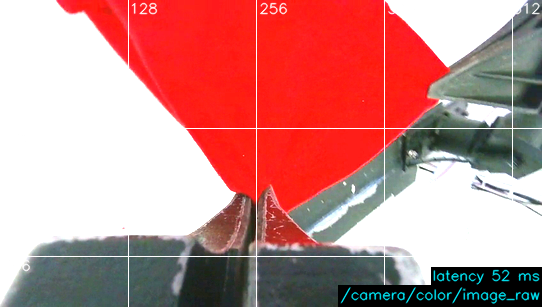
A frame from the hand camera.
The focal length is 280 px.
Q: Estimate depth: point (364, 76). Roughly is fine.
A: About 0.21 m.
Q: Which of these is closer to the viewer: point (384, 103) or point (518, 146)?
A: Closer: point (384, 103)
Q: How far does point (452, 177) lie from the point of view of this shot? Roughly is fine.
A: Somewhere near 0.60 m.
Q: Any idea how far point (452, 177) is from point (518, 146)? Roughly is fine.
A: 0.27 m
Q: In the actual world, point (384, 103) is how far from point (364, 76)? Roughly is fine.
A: Approximately 0.03 m.
